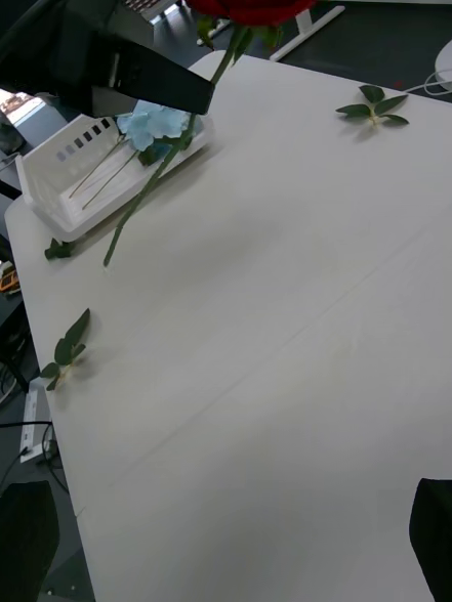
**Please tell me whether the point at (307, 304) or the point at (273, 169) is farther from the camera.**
Depth comparison of the point at (307, 304) and the point at (273, 169): the farther is the point at (273, 169).

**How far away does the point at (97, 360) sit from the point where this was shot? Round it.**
The point at (97, 360) lies at roughly 23in from the camera.

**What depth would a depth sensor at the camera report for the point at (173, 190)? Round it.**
The distance between the lens and the point at (173, 190) is 30in.

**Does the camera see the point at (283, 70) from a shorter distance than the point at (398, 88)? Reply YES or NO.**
YES

